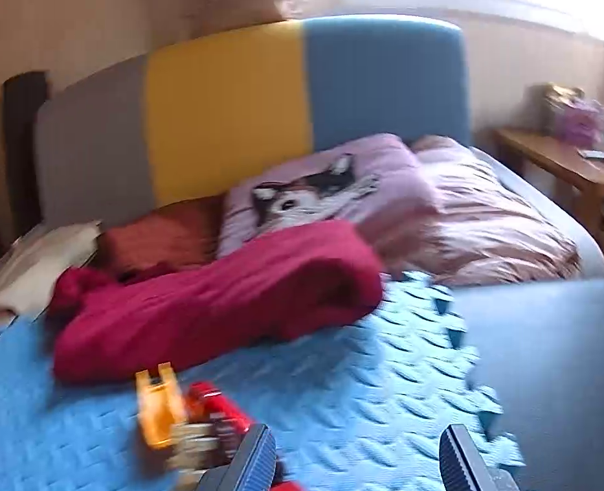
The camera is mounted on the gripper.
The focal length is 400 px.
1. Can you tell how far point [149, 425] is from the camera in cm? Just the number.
24
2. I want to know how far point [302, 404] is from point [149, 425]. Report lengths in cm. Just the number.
11
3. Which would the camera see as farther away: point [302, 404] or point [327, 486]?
point [302, 404]
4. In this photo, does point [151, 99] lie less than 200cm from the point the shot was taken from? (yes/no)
Yes
